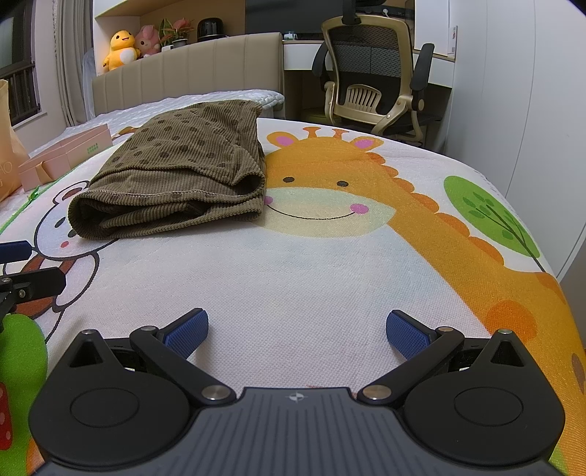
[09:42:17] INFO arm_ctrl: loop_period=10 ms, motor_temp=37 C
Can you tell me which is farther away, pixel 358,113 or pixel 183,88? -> Pixel 183,88.
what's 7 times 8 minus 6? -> 50
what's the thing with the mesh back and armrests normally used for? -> sitting at a desk
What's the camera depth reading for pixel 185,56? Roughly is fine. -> ~115 cm.
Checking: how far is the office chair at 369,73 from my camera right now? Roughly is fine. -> ~110 cm.
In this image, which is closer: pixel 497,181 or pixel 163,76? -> Pixel 497,181.
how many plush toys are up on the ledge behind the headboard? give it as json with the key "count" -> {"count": 2}
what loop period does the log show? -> 10 ms
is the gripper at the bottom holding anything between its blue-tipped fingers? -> no, nothing
